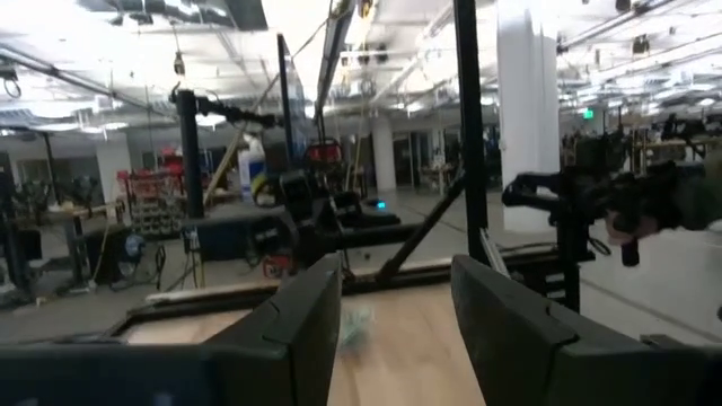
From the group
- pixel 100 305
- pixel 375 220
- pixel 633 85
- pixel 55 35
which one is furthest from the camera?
pixel 633 85

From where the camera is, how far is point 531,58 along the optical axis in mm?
3542

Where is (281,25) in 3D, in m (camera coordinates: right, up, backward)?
(-0.847, 1.859, -3.725)

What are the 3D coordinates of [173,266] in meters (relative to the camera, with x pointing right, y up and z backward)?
(-2.044, -0.644, -3.889)

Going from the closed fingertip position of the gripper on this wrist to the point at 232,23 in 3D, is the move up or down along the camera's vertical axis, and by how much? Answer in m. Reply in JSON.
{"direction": "up", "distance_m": 1.836}

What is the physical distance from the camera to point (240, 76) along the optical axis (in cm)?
481.4

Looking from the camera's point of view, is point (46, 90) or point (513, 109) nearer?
point (513, 109)

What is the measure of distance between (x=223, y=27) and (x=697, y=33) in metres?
5.65

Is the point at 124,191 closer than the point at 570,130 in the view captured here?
Yes

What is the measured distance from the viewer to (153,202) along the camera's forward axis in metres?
4.45

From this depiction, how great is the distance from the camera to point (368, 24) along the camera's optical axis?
4.31 m

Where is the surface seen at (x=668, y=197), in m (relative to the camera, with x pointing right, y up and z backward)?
(0.487, 0.014, -0.578)

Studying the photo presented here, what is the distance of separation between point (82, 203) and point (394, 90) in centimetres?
403.0

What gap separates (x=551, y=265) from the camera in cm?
84.9

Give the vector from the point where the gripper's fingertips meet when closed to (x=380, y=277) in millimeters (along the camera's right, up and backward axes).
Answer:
(26, -135, -682)

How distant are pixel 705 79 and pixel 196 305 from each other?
21.074ft

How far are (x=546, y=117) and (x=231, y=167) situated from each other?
3.37 m

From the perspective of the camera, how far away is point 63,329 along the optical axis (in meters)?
2.69

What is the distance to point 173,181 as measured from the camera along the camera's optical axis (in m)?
4.55

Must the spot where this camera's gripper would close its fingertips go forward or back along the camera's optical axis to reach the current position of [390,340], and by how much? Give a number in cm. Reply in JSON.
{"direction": "forward", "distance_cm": 46.9}

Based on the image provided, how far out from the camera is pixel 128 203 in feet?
14.30

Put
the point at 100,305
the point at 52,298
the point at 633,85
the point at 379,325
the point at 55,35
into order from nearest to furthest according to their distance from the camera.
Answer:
1. the point at 379,325
2. the point at 100,305
3. the point at 52,298
4. the point at 55,35
5. the point at 633,85

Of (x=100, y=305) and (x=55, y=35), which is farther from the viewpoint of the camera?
(x=55, y=35)

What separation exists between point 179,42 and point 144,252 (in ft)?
7.72

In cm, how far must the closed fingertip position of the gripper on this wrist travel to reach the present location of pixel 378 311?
59.4

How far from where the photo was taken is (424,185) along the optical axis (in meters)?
5.05

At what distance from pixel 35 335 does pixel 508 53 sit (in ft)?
15.42
